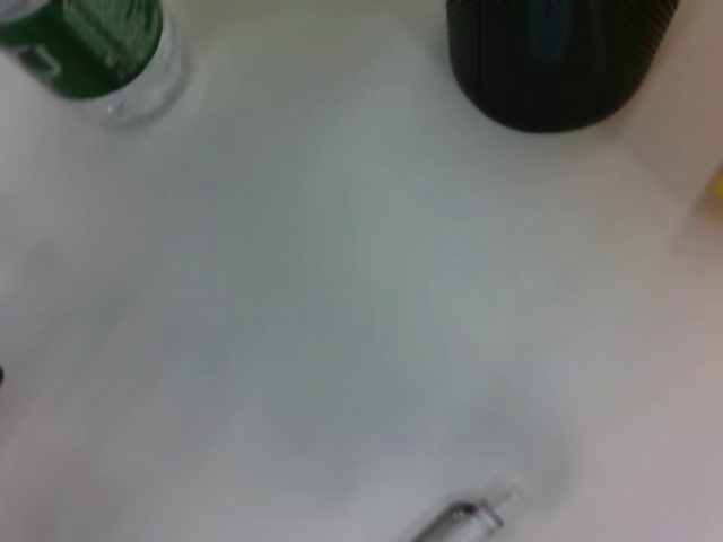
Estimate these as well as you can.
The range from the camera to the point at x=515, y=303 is 25.5 centimeters.
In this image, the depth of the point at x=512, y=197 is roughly 26.5 centimeters.
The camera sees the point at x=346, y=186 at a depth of 27.7 centimeters.
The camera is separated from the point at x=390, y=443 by 25.0 centimeters.
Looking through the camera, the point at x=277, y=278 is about 27.2 centimeters away.
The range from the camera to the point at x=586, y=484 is 23.8 centimeters.
